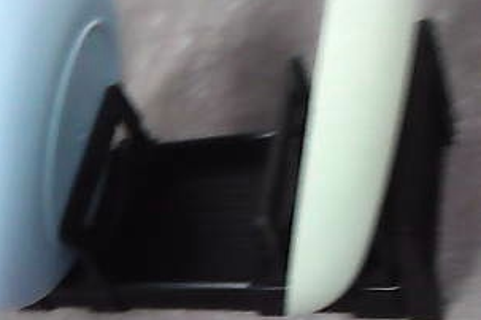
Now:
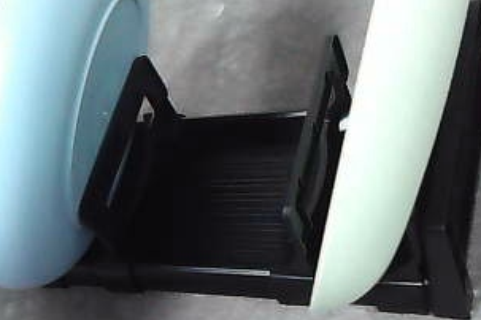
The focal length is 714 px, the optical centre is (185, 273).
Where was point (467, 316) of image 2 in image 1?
[437, 318]
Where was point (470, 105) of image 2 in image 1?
[425, 121]
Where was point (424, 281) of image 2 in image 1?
[396, 286]
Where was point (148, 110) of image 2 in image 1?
[123, 136]
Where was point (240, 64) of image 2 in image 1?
[209, 91]
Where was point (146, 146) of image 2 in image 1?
[123, 171]
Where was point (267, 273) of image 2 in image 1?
[245, 286]
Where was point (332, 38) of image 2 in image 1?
[292, 63]
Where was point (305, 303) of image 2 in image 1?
[281, 313]
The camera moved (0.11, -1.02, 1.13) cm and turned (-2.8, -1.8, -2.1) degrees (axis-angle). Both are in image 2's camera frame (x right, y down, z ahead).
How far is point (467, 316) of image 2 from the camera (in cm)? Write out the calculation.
Same point in image 1: (437, 318)
Lens distortion: small
Without the rotation = (437, 318) rotated by (2.8, 1.8, 2.1) degrees = (461, 293)
Disparity in y = 293 - 316 = -23 px
Pixels from centre = 293 - 273 = 20 px
Depth = (focal length * move down - pixels from centre * move ahead) / disparity = (714 * (-1.02) - 20 * 1.13) / (-23) = (-728.28 - 22.6) / (-23) = -750.88 / (-23) = 32.6 cm
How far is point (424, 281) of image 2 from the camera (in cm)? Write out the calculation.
Same point in image 1: (396, 286)
Lens distortion: small
Without the rotation = (396, 286) rotated by (2.8, 1.8, 2.1) degrees = (421, 259)
Disparity in y = 259 - 281 = -22 px
Pixels from centre = 259 - 273 = -14 px
Depth = (focal length * move down - pixels from centre * move ahead) / disparity = (714 * (-1.02) - (-14) * 1.13) / (-22) = (-728.28 - (-15.82)) / (-22) = -712.46 / (-22) = 32.4 cm
